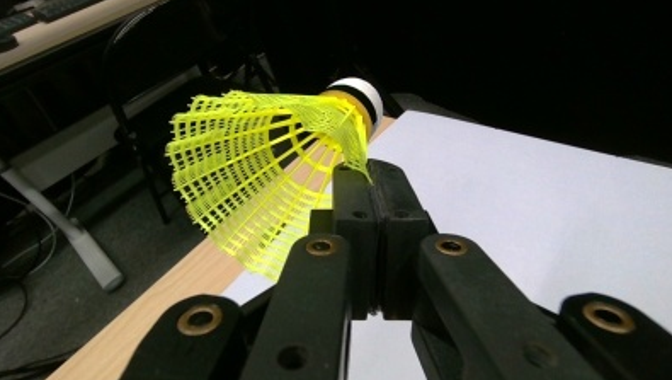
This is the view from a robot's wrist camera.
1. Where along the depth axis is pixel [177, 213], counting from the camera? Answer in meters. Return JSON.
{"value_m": 1.51}
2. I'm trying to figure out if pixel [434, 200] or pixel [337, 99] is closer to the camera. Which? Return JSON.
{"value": "pixel [337, 99]"}
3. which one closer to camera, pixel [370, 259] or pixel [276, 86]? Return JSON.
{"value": "pixel [370, 259]"}
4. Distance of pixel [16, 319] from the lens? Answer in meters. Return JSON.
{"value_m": 1.28}
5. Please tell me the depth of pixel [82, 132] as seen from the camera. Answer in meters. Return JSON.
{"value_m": 1.40}
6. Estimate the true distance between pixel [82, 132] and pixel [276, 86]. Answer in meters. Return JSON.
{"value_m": 0.77}
